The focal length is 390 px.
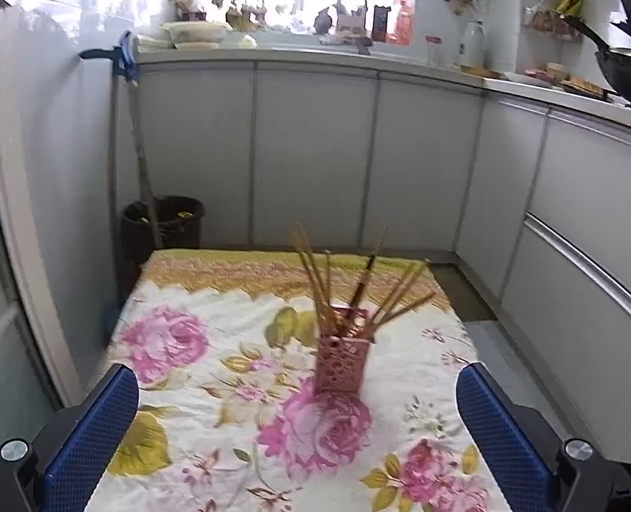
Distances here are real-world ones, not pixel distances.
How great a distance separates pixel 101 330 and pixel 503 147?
4.448 ft

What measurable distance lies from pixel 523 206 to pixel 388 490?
0.974 meters

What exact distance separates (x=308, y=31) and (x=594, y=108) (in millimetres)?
1361

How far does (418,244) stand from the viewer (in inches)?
60.21

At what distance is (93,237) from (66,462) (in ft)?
3.290

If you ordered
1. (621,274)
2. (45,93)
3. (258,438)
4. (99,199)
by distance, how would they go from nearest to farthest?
(258,438), (45,93), (621,274), (99,199)

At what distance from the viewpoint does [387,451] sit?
443 mm

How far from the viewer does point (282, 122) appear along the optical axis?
1249mm

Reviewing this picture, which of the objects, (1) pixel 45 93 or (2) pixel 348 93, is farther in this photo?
(2) pixel 348 93

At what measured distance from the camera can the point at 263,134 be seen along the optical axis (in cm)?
126.3

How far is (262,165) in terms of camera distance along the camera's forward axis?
1.312 meters

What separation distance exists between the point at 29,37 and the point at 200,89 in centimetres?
70.1

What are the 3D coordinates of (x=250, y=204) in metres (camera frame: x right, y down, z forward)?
(-0.228, -0.182, 1.373)

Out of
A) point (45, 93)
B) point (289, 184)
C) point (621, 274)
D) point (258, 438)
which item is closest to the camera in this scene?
point (258, 438)

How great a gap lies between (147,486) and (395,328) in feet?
1.578

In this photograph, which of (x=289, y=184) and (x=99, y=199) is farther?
(x=289, y=184)

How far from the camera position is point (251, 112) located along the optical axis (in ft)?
4.008

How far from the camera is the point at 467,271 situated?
1505 mm

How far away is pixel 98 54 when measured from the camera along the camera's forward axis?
71.0cm

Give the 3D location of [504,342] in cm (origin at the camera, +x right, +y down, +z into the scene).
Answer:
(62.4, 28.0, 116.4)

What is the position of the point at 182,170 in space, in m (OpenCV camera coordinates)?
(-0.459, -0.298, 1.283)

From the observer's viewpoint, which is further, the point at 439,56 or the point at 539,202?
the point at 439,56

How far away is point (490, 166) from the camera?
49.48 inches
